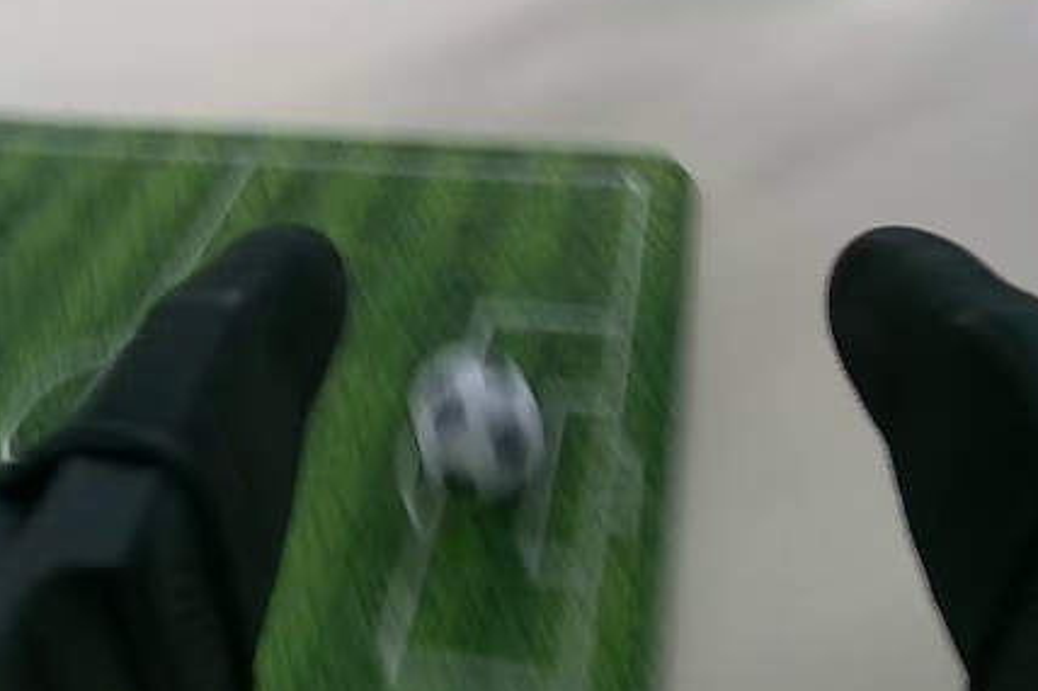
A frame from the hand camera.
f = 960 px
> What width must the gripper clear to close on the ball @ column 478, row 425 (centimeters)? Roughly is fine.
2
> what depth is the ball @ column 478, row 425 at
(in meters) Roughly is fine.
0.17
